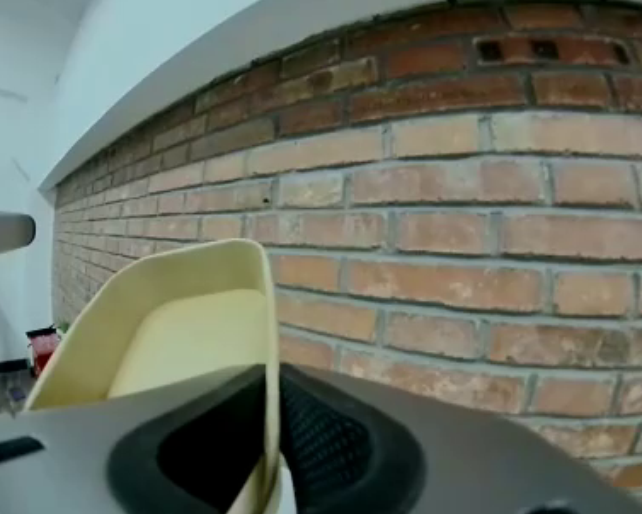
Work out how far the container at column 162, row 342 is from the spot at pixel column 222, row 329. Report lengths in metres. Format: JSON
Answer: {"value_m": 0.043}
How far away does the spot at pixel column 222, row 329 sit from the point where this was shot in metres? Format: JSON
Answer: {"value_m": 0.152}
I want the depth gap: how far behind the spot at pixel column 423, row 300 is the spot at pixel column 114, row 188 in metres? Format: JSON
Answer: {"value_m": 0.369}
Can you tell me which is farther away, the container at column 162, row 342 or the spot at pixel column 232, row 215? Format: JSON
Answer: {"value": "spot at pixel column 232, row 215"}
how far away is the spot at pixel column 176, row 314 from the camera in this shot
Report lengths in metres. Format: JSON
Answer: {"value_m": 0.161}
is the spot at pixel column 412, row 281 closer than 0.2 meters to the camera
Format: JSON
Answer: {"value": false}
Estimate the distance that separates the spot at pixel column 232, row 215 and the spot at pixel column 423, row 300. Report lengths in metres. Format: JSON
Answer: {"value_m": 0.328}
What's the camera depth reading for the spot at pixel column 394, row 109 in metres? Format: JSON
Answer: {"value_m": 0.308}
